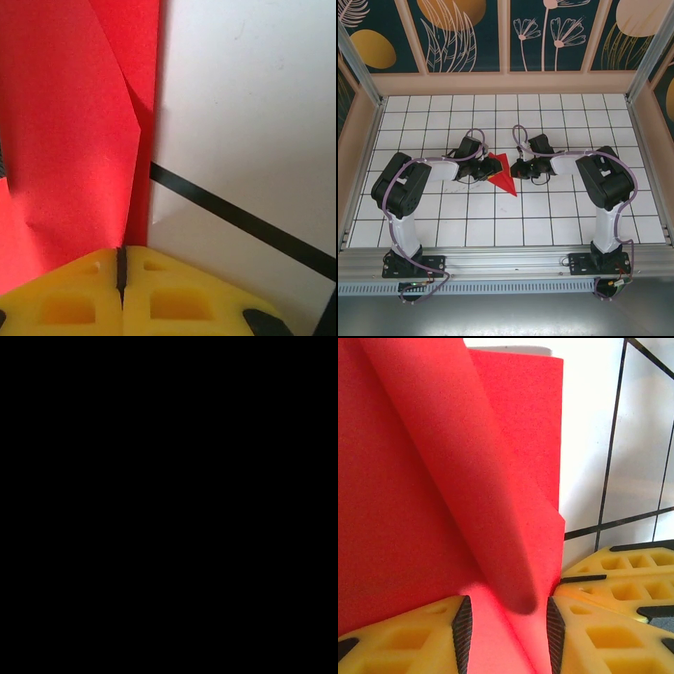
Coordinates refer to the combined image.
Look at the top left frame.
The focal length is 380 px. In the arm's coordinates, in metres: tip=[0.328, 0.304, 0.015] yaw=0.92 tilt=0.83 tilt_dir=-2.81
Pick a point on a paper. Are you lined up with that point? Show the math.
Paper: pixel (67, 87)
Spot straight below the gripper: (131, 265)
Offset right in the picture: about -0.015 m
Offset up in the picture: about 0.045 m
Picture right, in the arm's axes = (cos(yaw), sin(yaw)) = (cos(0.92), sin(0.92)) = (0.606, 0.796)
Picture up, in the arm's axes = (-sin(yaw), cos(yaw)) = (-0.796, 0.606)
Move = offset right * picture right + offset up * picture up = -0.015 * (0.606, 0.796) + 0.045 * (-0.796, 0.606) = (-0.045, 0.015) m
Goal = tip + move = (0.328, 0.304) + (-0.045, 0.015) = (0.283, 0.319) m
Distance to move = sqrt((-0.045)^2 + 0.015^2) = 0.047 m
Lined up (within 0.02 m)? 0.047 >= 0.02, so no
